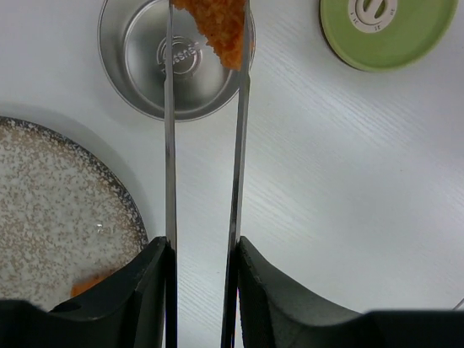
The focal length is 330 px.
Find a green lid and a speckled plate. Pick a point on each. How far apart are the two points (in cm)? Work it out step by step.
Green lid: pixel (378, 35), depth ≈ 28.8 cm
Speckled plate: pixel (45, 219), depth ≈ 32.5 cm
Gap in the image plane ≈ 35.1 cm
Depth gap = 32.5 − 28.8 = 3.7 cm
Distance = √(gap in the image plane² + depth gap²) = √(35.1² + 3.7²) = 35.3 cm
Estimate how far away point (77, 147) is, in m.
0.29
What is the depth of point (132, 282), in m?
0.09
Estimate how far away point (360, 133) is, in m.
0.32
